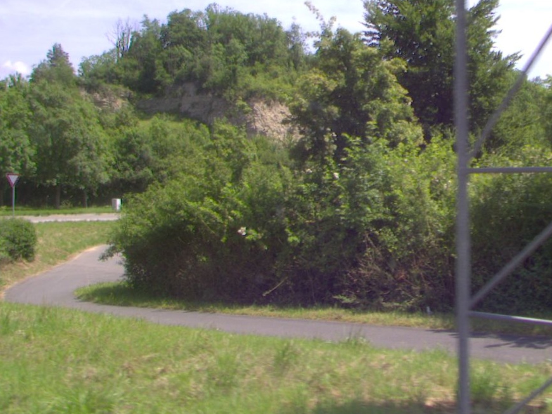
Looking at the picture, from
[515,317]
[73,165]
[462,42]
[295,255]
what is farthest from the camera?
[73,165]

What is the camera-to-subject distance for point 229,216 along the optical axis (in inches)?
661

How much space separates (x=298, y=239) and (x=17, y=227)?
20.2m

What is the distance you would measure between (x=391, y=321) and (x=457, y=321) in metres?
1.34

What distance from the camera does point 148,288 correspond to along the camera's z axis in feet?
68.4

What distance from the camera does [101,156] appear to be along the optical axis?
7482 centimetres

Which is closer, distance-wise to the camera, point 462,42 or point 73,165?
point 462,42

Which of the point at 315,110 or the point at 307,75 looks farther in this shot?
the point at 307,75

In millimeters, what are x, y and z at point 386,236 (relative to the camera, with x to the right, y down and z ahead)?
(2567, 656, 14159)

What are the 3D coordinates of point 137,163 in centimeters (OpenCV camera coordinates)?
(-1726, -529, 8317)

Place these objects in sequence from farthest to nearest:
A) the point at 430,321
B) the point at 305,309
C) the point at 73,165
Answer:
1. the point at 73,165
2. the point at 305,309
3. the point at 430,321

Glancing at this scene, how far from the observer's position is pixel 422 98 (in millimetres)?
24893

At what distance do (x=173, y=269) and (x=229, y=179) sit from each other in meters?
3.22

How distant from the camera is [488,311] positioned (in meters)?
11.0

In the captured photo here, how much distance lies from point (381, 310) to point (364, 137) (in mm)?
5650

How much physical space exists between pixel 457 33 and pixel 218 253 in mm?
15524

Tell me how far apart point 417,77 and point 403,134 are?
940 cm

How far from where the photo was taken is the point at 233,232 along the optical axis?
57.0 feet

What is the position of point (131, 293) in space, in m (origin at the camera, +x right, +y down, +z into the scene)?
(-4.58, 2.70, 21.23)

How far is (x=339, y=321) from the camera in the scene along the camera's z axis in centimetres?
1248

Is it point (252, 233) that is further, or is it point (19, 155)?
point (19, 155)

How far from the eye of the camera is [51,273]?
30.5 m

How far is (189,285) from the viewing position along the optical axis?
1892 centimetres
